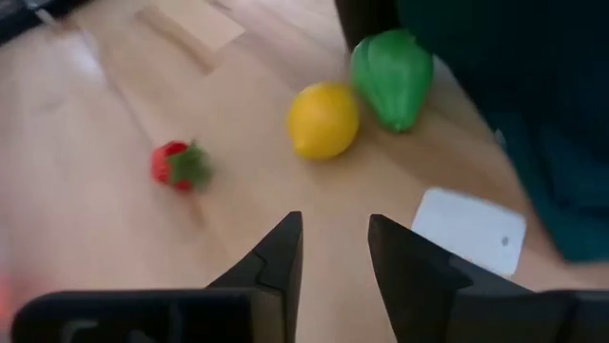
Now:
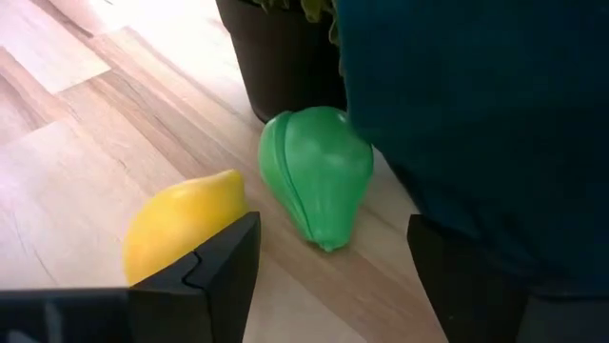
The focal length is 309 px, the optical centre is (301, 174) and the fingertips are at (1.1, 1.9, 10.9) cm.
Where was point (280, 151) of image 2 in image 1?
[365, 61]
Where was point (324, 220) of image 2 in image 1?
[395, 105]
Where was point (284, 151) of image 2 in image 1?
[368, 61]
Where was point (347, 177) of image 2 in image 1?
[411, 75]
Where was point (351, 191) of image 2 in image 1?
[414, 85]
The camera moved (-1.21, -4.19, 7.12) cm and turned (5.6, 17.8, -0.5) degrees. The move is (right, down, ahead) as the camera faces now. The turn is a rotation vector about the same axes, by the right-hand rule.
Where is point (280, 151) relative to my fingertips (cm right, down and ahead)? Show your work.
In image 1: (365, 61)
Lens distortion: small
Corrected for the turn = (365, 61) rotated by (-5.6, -17.8, 0.5) degrees = (268, 96)
Shift in y = 96 − 151 = -55 px
Pixels from centre = 96 − 174 = -78 px
Depth = (focal length × move down − pixels from centre × move ahead) ÷ shift = (309 × (-4.19) − (-78) × 7.12) ÷ (-55) = (-1294.71 − (-555.36)) ÷ (-55) = -739.35 ÷ (-55) = 13.4 cm
Right of the camera = (x − centre x) × depth ÷ focal length = (280 − 301) × 13.4 ÷ 309 = -0.9 cm
Down from the camera = (y − centre y) × depth ÷ focal length = (151 − 174) × 13.4 ÷ 309 = -1.0 cm
Offset = (right, down, depth) − fingertips = (-0.9, -1.0, 13.4) − (1.1, 1.9, 10.9) = (-2.0, -2.9, 2.5) cm
Would closing now pinch that exact spot? no
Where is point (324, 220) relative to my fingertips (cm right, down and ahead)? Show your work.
In image 1: (395, 105)
Lens distortion: small
Corrected for the turn = (395, 105) rotated by (-5.6, -17.8, 0.5) degrees = (296, 139)
Shift in y = 139 − 220 = -81 px
Pixels from centre = 139 − 174 = -35 px
Depth = (focal length × move down − pixels from centre × move ahead) ÷ shift = (309 × (-4.19) − (-35) × 7.12) ÷ (-81) = (-1294.71 − (-249.2)) ÷ (-81) = -1045.51 ÷ (-81) = 12.9 cm
Right of the camera = (x − centre x) × depth ÷ focal length = (324 − 301) × 12.9 ÷ 309 = 1.0 cm
Down from the camera = (y − centre y) × depth ÷ focal length = (220 − 174) × 12.9 ÷ 309 = 1.9 cm
Offset = (right, down, depth) − fingertips = (1.0, 1.9, 12.9) − (1.1, 1.9, 10.9) = (-0.1, 0.0, 2.0) cm
Would closing now pinch that exact spot? no
